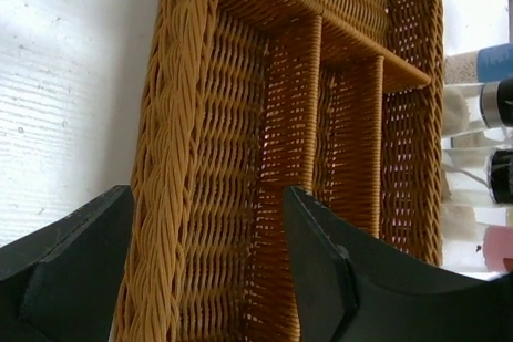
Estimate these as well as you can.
The pink cap lies ahead of the gripper tips, along the gripper axis, by 0.109 metres.
Compared with the jaws, the pink cap is off to the right.
